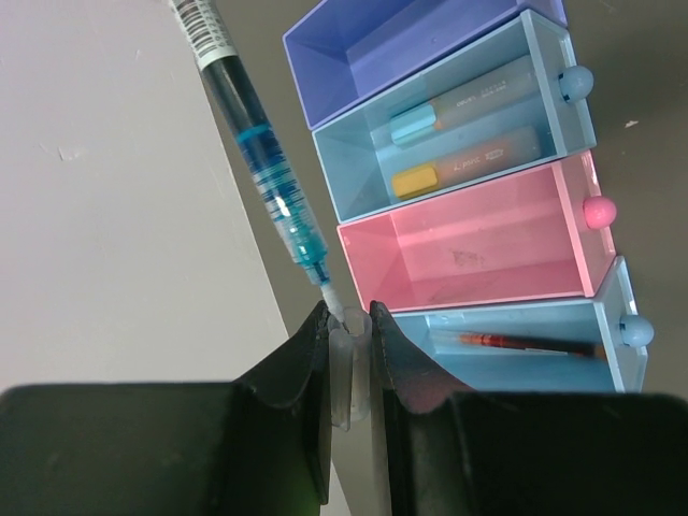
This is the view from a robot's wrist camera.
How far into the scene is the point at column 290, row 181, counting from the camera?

~10.1 cm.

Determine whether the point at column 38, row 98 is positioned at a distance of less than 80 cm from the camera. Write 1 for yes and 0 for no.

1

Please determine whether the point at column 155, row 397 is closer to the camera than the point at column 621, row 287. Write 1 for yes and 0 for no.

1

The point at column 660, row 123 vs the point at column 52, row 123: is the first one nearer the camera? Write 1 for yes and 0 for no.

1

